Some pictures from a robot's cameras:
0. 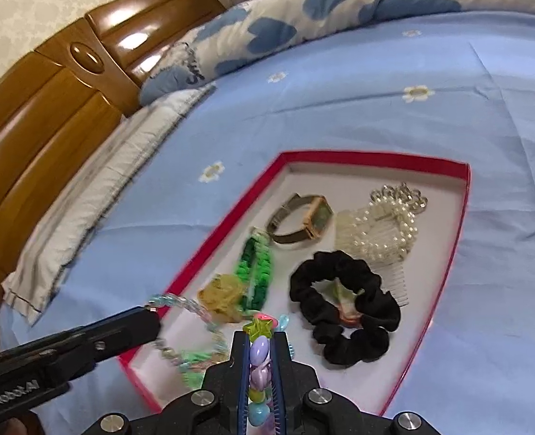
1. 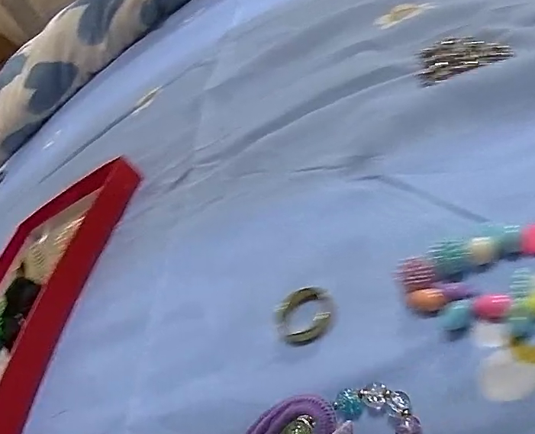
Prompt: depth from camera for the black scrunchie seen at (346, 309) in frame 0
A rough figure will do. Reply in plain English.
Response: Roughly 18 cm.

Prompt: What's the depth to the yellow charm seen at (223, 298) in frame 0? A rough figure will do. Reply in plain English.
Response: Depth: 23 cm.

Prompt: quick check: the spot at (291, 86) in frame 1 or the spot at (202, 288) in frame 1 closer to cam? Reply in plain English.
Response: The spot at (202, 288) in frame 1 is the nearer one.

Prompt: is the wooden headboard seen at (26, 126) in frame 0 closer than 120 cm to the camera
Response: yes

